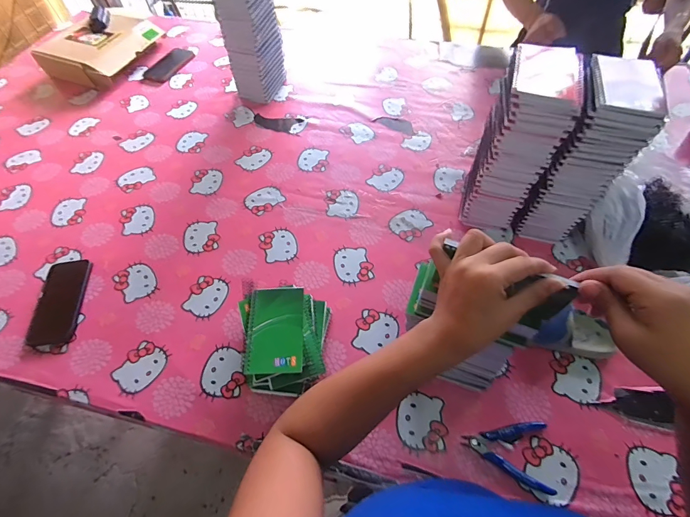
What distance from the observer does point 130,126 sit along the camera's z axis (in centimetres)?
92.4

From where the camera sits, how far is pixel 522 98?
0.489 meters

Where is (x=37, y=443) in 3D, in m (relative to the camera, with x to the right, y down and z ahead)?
(-1.172, 0.706, 1.331)

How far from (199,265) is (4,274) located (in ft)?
1.271

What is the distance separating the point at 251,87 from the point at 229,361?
2.365ft

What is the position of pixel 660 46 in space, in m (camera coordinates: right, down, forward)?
(0.793, -0.531, 0.877)

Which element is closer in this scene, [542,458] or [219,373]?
[542,458]

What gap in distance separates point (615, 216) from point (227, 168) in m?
0.795

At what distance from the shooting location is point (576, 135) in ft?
1.671

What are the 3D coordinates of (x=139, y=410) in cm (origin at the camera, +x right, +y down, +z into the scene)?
(-31.6, 23.4, 53.7)

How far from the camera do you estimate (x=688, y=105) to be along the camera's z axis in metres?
0.926

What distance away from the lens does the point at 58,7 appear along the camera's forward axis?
1.351 m

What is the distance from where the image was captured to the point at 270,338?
51.5cm

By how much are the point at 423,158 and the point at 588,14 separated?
753 millimetres

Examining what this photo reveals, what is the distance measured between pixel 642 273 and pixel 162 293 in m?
0.698

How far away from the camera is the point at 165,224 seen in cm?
74.4

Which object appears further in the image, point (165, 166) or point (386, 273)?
point (165, 166)

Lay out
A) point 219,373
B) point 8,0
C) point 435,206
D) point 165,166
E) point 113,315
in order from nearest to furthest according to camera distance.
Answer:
point 219,373 → point 113,315 → point 435,206 → point 165,166 → point 8,0

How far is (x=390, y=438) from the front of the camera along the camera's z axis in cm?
51.2

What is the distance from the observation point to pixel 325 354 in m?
0.581

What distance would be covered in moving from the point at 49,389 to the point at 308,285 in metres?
0.445

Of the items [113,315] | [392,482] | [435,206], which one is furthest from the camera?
[435,206]

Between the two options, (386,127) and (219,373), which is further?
(386,127)
